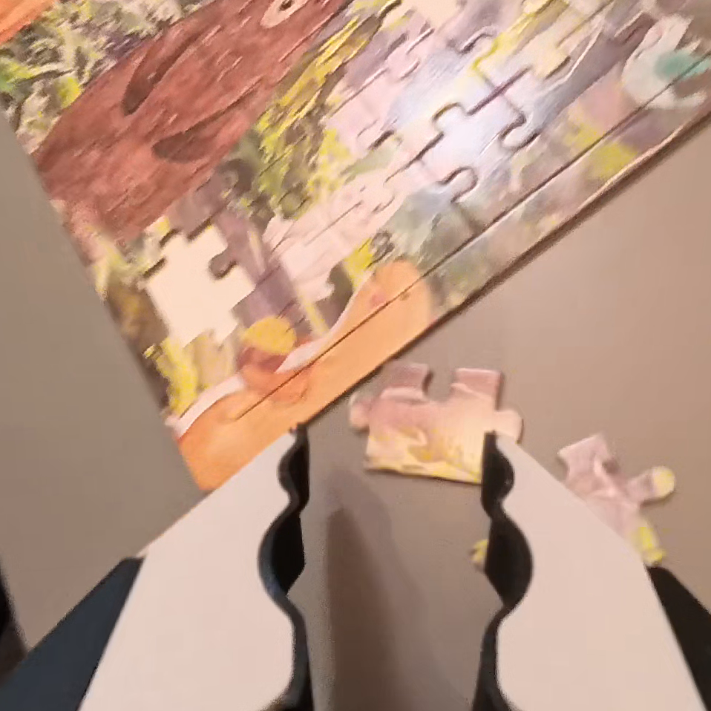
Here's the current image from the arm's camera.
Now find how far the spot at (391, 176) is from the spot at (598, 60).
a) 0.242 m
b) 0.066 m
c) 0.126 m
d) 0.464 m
b)

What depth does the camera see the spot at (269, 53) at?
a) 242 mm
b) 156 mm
a)

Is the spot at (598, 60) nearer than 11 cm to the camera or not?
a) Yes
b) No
b)

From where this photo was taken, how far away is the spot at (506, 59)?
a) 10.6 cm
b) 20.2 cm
b)

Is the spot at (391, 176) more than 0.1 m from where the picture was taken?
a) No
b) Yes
b)

